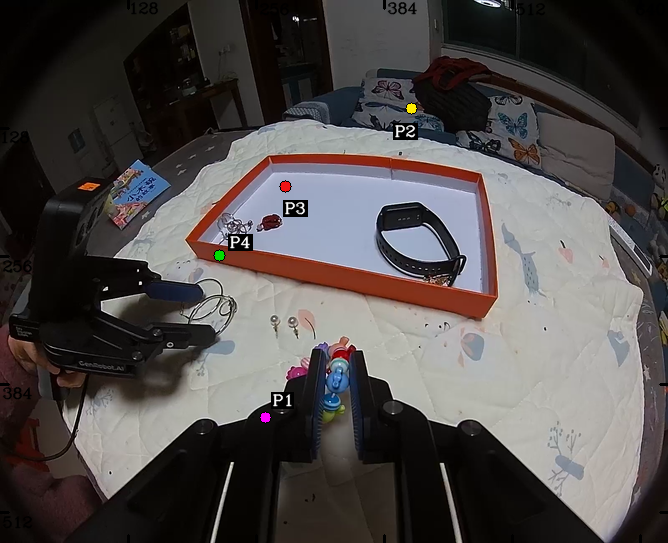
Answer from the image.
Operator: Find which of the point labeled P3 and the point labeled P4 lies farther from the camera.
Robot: the point labeled P3
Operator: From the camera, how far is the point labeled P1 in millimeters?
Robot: 68 millimeters
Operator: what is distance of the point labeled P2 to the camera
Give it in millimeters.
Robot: 1242 millimeters
